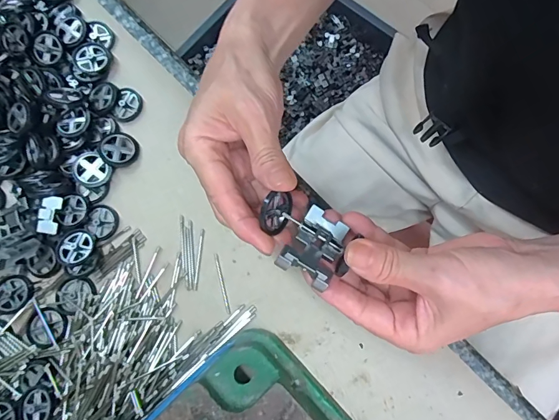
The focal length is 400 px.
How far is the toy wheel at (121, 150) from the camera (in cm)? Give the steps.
Opposite edges: (97, 150), (140, 150)
Physical span ≈ 3.3 cm
Span in the image = 140 − 97 = 43 px
Depth = focal length × physical span / span in the image = 400 × 3.3 / 43 = 30.7 cm
